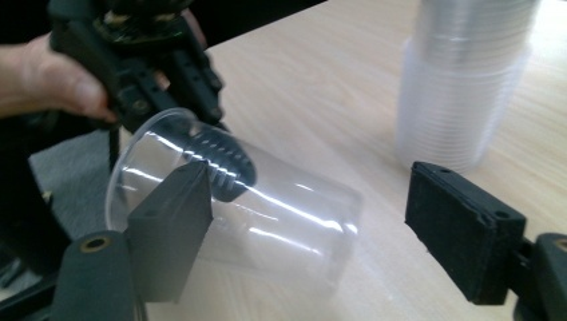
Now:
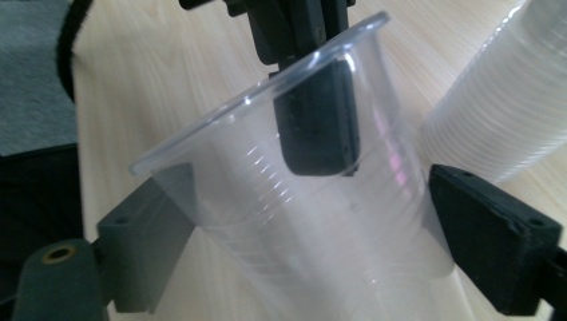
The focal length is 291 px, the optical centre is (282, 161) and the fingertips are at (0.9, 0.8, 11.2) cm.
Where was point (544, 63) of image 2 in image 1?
[441, 73]
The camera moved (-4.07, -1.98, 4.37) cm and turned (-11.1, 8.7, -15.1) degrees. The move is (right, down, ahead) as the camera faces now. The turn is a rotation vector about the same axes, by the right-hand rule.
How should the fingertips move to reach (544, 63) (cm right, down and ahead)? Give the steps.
In image 1: (441, 73)
Lens distortion: small
Corrected for the turn = (441, 73) rotated by (11.1, -8.7, 15.1) degrees = (420, 57)
Disparity in x = 420 − 544 = -124 px
Pixels from centre = 420 − 282 = 138 px
Depth = (focal length × move right − pixels from centre × move ahead) ÷ disparity = (291 × (-4.07) − 138 × 4.37) ÷ (-124) = (-1184.37 − 603.06) ÷ (-124) = -1787.43 ÷ (-124) = 14.4 cm
Right of the camera = (x − centre x) × depth ÷ focal length = (544 − 282) × 14.4 ÷ 291 = 13.0 cm
Down from the camera = (y − centre y) × depth ÷ focal length = (63 − 161) × 14.4 ÷ 291 = -4.8 cm
From the fingertips = (right, down, depth) − fingertips = (13.0, -4.8, 14.4) − (0.9, 0.8, 11.2) = (12.1, -5.6, 3.2) cm
Between the fingers? no
